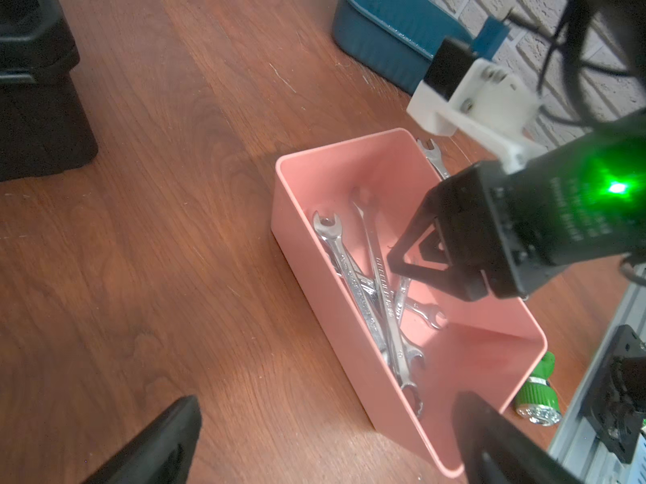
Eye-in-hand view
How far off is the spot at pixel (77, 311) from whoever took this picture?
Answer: 19.9 cm
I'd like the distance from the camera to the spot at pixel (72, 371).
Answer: 18.5 cm
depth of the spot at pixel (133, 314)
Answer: 21.0 cm
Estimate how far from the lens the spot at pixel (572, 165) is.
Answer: 13.2 cm
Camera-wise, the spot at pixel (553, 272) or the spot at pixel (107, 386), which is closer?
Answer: The spot at pixel (553, 272)
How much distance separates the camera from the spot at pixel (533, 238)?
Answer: 14.7 cm
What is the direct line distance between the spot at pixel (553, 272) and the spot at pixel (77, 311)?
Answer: 31.7 cm
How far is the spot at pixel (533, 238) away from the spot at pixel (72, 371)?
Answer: 30.0 cm
